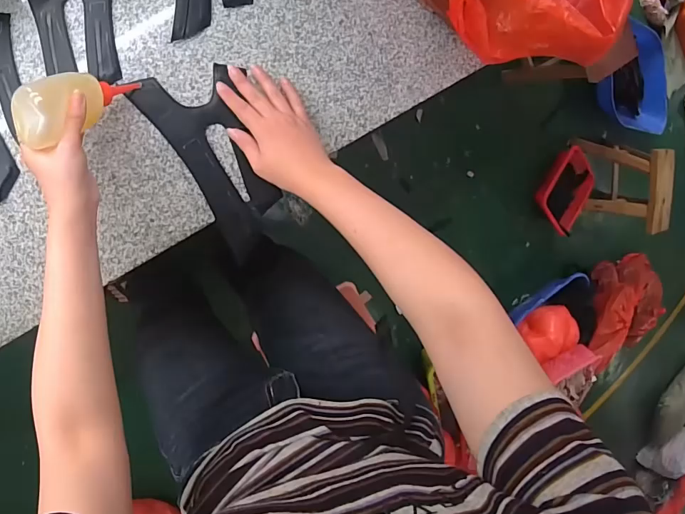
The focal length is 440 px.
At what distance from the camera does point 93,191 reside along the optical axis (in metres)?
0.384

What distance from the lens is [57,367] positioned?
0.321m

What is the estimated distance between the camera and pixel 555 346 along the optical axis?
1.545m

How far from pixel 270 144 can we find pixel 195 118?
0.104 m

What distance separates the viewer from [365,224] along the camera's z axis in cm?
44.1

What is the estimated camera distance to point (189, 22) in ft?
1.481

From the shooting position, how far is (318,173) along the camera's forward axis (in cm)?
47.5

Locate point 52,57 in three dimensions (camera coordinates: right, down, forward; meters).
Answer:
(-0.339, -0.245, 0.403)

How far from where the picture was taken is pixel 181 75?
1.551 ft

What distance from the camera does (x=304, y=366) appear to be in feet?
1.906

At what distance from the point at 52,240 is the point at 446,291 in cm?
36.8

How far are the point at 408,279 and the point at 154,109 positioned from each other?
355 millimetres

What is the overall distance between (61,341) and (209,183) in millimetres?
271

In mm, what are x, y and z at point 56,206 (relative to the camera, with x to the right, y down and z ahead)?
(-269, -46, 349)

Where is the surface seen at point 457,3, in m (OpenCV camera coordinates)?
(0.157, -0.292, 0.452)

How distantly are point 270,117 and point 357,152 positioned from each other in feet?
2.983

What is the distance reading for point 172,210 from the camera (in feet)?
1.691
